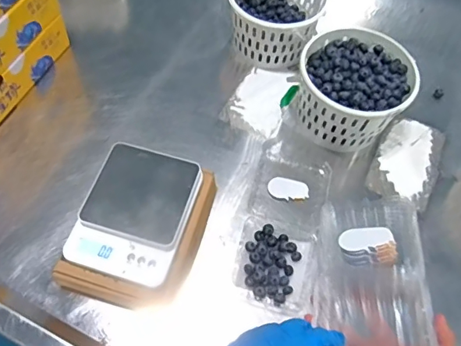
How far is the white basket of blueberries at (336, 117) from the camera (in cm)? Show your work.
Edges: (288, 79), (420, 79)
Real size ≈ 21.4 cm
Size in the image = 420 - 288 = 132 px
Focal length ≈ 470 px
Distance from the camera = focal length · real size / size in the image = 470 · 21.4 / 132 = 76.2 cm
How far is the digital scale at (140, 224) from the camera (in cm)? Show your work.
Edges: (157, 151), (111, 276)
Real size ≈ 17.7 cm
Size in the image = √((157 - 111)² + (276 - 151)²) = 133 px
Distance from the camera = focal length · real size / size in the image = 470 · 17.7 / 133 = 62.5 cm
